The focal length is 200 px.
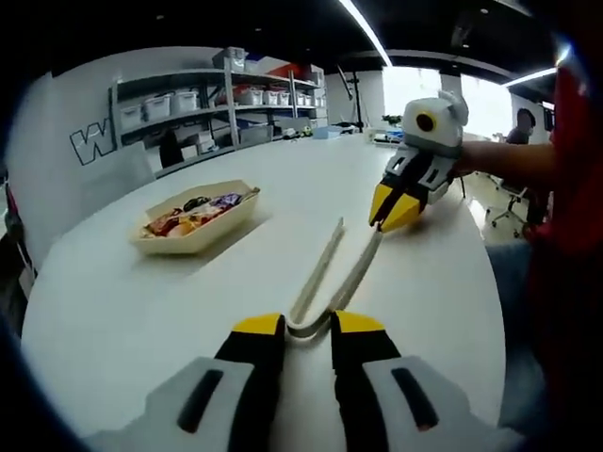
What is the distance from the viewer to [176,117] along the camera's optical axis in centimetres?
152.7

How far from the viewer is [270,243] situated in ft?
0.699

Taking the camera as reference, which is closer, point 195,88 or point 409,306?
point 409,306

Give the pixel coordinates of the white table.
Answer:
[141,311]

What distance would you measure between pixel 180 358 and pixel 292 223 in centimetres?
19.4

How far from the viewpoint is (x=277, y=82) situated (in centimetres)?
292.5

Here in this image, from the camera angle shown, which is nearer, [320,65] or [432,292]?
[432,292]

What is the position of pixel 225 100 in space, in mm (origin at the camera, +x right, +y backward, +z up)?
(-1245, -2472, 1969)

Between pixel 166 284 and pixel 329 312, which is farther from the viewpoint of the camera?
pixel 166 284

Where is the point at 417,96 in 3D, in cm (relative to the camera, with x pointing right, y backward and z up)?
(299.5, -383.1, 346.1)

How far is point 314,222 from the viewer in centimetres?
24.5

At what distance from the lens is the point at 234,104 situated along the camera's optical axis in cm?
226.0

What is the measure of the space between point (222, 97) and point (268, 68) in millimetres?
1496

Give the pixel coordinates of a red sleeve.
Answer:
[565, 188]

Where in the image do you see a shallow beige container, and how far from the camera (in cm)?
(193,237), 17.8 cm

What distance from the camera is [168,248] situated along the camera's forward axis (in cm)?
18.2

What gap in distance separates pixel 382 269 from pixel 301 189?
9.19 inches

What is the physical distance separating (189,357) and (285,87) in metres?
4.437

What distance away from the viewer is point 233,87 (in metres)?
2.562

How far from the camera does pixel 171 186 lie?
1.826 feet
